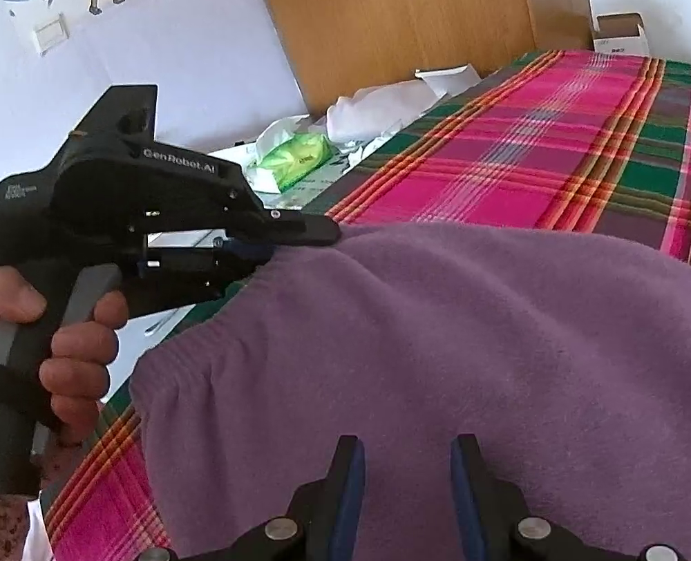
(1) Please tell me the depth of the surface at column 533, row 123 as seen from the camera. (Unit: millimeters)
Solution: It's about 308 mm away.
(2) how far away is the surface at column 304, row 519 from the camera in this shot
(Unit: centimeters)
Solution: 7.9 cm or so.
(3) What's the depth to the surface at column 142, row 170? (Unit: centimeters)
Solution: Roughly 14.7 cm from the viewpoint.
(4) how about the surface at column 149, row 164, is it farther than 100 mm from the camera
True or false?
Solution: True
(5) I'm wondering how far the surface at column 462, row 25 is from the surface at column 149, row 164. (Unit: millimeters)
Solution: The distance is about 947 mm.
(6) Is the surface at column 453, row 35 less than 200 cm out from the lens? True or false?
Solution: True
